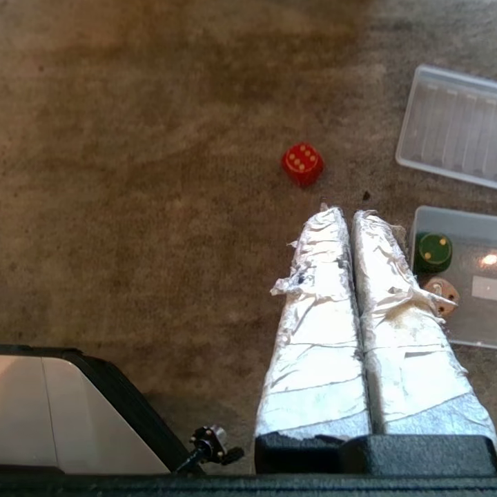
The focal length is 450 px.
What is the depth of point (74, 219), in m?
0.690
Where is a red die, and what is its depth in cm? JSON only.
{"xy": [303, 163], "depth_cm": 66.3}
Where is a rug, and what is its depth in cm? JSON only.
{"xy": [72, 208], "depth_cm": 69.5}
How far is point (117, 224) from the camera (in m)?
0.688
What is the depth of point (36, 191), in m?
0.702
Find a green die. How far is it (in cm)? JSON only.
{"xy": [433, 250], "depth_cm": 61.7}
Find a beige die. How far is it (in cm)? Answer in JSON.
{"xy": [444, 291], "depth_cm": 60.8}
